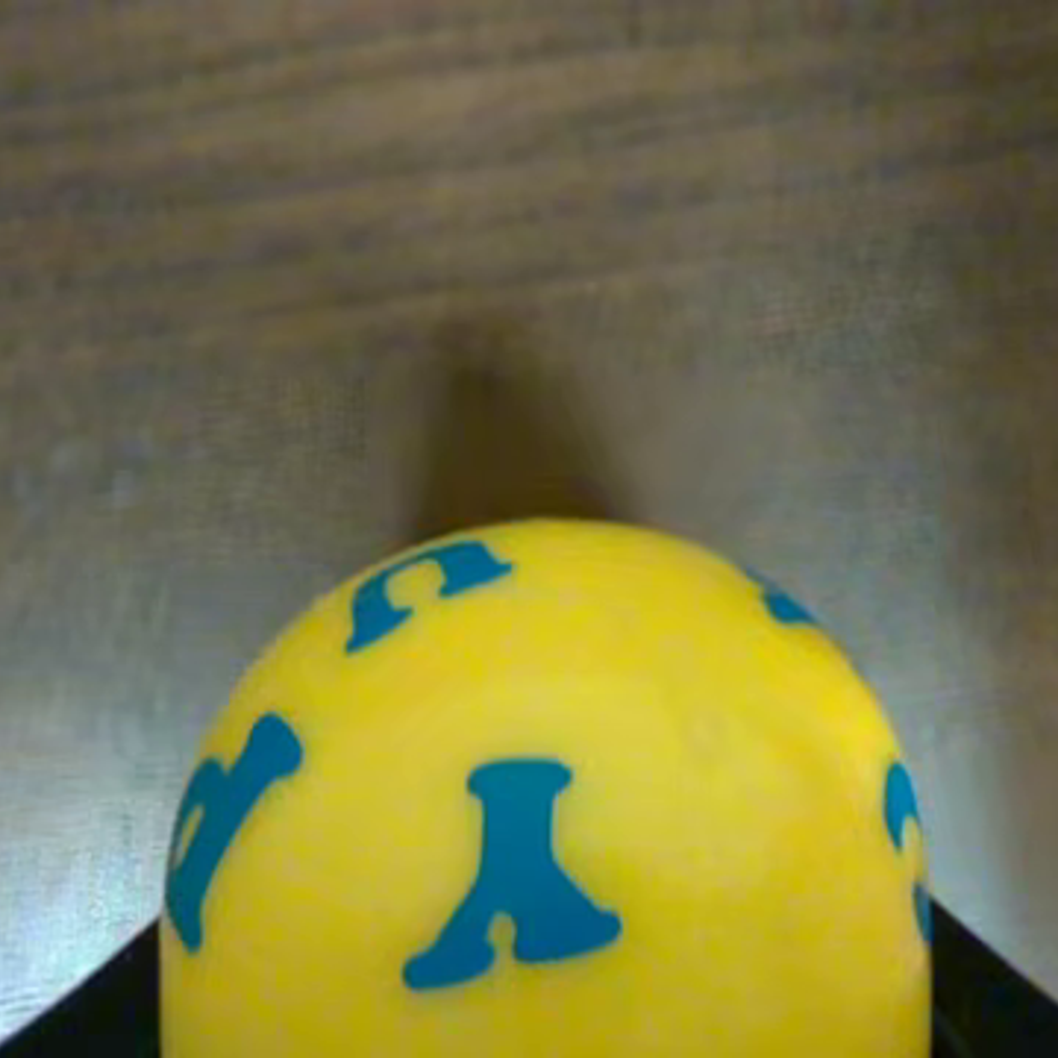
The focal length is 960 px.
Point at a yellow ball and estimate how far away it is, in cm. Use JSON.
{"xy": [548, 839], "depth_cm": 5.4}
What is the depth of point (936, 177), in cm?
10.2
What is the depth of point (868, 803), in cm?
6.4
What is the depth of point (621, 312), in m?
0.105
